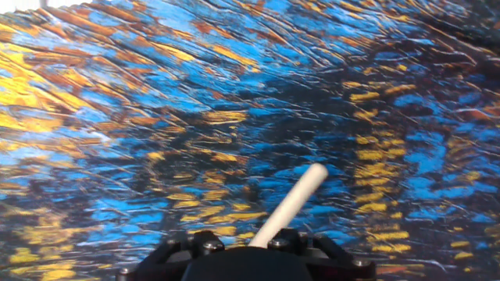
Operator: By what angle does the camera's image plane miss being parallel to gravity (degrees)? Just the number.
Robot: 83
